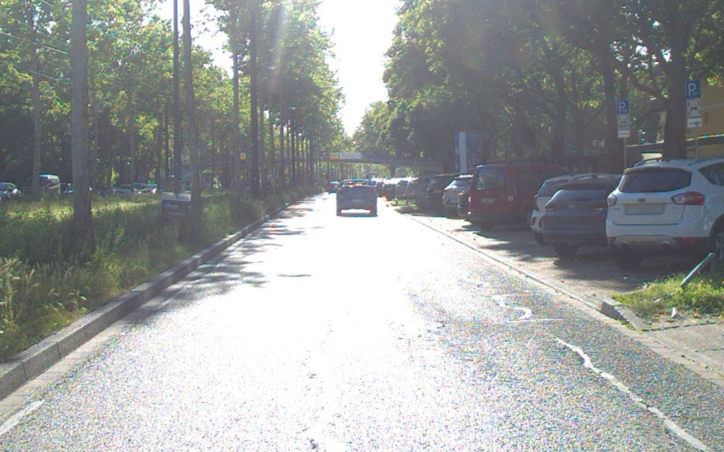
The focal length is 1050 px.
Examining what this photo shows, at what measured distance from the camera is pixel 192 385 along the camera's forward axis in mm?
7849

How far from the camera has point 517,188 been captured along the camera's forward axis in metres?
29.3

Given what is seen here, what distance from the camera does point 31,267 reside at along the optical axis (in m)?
11.0

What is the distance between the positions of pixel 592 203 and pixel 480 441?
43.1ft

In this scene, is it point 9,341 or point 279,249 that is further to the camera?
point 279,249

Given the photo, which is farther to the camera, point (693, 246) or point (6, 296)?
point (693, 246)

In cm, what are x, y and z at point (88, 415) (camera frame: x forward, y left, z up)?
(685, 177, -117)

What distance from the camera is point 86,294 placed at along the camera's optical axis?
12.1 metres

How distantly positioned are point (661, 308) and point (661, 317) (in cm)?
40

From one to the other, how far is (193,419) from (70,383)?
163 cm

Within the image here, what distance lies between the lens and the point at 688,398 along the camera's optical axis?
25.0 feet

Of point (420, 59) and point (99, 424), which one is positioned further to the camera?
point (420, 59)

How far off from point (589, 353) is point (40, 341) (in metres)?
4.81

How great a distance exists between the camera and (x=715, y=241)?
51.7ft

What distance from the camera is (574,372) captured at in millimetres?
8664

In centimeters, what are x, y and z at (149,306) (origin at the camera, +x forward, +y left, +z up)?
(1268, 255, -93)

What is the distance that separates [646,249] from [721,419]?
9.43m

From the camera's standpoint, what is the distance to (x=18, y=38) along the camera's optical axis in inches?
2140

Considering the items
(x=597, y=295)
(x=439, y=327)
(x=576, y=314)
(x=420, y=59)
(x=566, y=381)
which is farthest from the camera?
(x=420, y=59)

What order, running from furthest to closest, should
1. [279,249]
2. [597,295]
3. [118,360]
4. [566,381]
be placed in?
[279,249] > [597,295] > [118,360] > [566,381]

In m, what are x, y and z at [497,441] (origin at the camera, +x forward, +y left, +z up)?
(6.38, -0.81, -1.23)

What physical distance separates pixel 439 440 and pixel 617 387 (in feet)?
7.13

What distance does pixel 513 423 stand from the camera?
6903 mm
